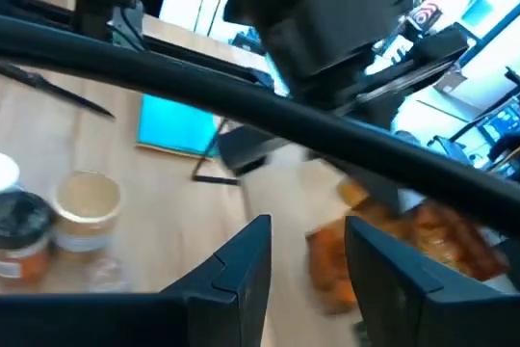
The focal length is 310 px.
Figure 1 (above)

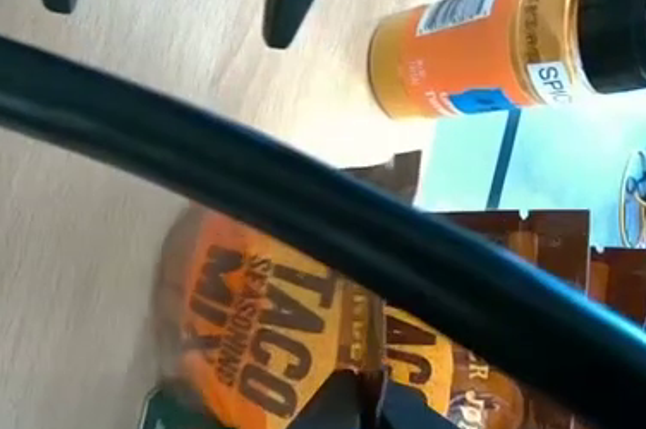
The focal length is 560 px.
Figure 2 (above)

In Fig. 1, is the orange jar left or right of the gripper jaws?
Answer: left
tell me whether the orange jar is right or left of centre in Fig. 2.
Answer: right
